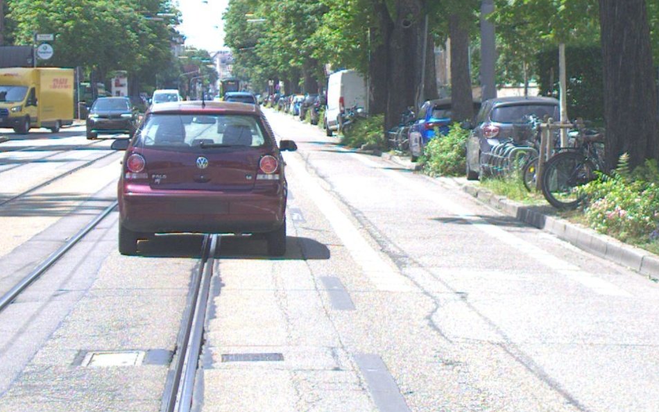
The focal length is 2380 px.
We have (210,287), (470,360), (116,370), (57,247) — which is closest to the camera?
(116,370)

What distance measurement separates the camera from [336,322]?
16.0 meters

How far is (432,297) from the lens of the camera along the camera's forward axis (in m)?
18.2

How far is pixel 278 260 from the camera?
71.0 feet

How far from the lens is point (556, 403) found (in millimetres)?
12057

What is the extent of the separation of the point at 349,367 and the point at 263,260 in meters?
8.27

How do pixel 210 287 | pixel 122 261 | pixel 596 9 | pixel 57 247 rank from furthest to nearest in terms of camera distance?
pixel 596 9
pixel 57 247
pixel 122 261
pixel 210 287

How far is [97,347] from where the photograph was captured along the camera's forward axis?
1422cm

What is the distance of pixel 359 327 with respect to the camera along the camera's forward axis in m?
15.6

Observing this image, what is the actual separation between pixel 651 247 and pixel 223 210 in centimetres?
438

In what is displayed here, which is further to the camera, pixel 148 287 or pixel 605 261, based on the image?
pixel 605 261

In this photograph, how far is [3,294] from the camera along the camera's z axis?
59.1 ft

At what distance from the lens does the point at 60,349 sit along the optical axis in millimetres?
14232

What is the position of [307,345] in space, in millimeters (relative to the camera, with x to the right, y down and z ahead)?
(-132, 839, 14421)

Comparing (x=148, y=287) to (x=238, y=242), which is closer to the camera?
(x=148, y=287)

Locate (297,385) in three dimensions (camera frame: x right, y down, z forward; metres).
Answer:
(-0.16, 0.93, 12.48)

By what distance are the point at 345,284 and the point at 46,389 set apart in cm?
691

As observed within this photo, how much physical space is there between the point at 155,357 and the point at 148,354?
0.15 meters

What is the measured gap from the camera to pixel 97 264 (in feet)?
70.9

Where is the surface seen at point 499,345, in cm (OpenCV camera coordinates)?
(107, 87, 1498)

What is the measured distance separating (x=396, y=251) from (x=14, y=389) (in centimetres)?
1124

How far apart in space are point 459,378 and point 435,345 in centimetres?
163

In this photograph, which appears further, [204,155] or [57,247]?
[57,247]
